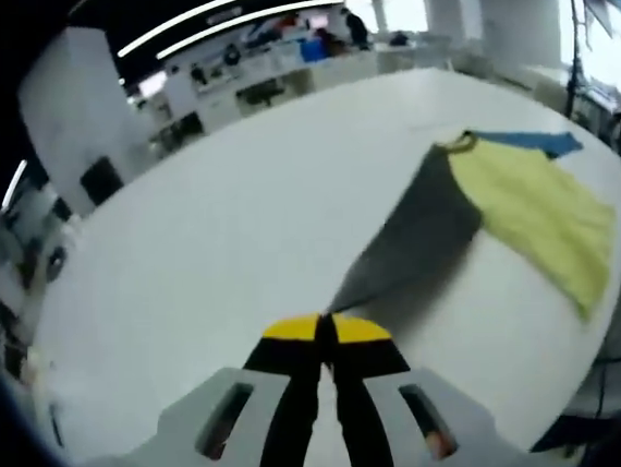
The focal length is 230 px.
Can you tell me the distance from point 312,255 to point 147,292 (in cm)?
31.5

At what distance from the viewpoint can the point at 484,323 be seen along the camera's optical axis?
18.5 cm

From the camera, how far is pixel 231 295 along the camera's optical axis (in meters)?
0.301

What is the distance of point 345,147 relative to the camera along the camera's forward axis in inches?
18.93

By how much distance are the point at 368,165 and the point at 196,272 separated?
1.190ft

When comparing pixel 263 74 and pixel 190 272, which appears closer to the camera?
pixel 190 272

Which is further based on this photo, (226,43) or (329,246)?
(226,43)

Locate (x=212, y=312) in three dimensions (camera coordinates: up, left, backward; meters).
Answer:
(-0.110, 0.135, -0.288)

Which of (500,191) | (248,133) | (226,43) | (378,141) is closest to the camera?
(500,191)

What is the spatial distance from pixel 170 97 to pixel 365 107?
6.467ft

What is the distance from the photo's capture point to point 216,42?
16.754ft

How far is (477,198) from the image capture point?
0.282 meters

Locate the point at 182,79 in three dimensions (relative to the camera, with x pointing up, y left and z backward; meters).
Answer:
(1.391, 1.223, -1.553)

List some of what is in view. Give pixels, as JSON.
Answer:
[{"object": "grey sleeve", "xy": [418, 235]}]

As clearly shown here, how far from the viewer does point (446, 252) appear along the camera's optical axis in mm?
241

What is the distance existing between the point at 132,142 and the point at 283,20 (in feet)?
23.883

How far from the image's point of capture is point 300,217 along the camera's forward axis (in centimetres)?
36.8

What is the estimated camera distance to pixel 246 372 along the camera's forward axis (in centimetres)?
6.6
